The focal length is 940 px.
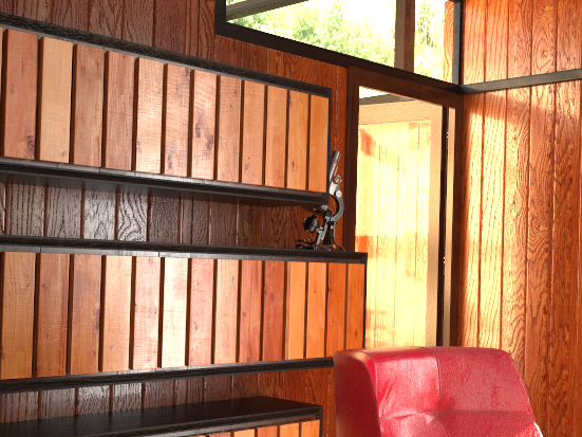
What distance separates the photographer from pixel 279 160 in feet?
9.66

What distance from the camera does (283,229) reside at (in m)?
3.39

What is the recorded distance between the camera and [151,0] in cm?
302

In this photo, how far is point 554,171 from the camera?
149 inches

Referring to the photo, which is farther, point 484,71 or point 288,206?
point 484,71

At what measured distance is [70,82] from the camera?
245cm

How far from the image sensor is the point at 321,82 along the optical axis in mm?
3533

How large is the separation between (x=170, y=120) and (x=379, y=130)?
184 cm

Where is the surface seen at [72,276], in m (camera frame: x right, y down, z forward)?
(-0.56, 0.15, 2.45)

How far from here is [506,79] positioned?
3.96 meters

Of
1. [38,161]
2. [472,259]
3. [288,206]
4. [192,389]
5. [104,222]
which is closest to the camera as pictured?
[38,161]

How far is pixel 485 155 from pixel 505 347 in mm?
834

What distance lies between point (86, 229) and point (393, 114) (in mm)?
1886

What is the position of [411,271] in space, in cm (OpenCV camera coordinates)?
(54, 24, 420)

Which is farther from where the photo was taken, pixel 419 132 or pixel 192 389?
pixel 419 132

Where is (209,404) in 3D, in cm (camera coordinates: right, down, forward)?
(-26, 61, 306)

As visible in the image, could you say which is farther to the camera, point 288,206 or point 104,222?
point 288,206

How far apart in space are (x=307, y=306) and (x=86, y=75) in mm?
1027

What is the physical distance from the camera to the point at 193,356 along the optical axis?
2701 mm

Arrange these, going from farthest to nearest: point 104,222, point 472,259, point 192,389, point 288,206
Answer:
point 472,259 → point 288,206 → point 192,389 → point 104,222

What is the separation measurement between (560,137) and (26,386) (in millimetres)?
2367

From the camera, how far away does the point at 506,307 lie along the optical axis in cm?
391

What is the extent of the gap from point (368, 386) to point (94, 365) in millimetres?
877
